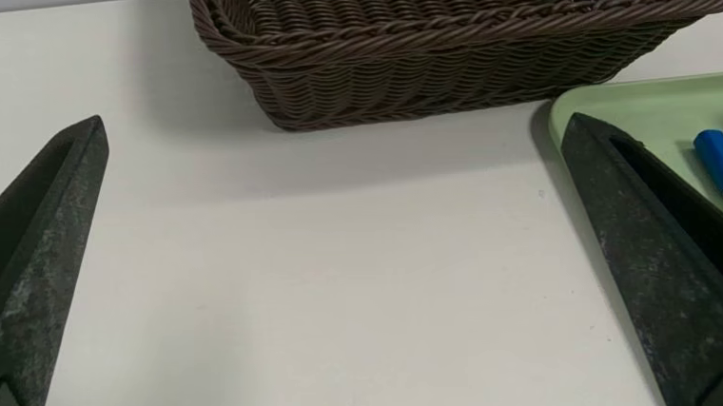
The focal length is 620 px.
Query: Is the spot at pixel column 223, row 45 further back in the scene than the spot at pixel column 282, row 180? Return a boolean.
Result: False
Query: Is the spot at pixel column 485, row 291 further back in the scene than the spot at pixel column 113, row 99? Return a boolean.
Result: False
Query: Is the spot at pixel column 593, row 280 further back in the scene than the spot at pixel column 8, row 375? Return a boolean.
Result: True
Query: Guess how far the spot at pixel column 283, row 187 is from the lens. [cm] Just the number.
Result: 36
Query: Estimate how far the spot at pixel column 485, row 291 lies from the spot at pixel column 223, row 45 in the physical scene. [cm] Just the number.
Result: 18
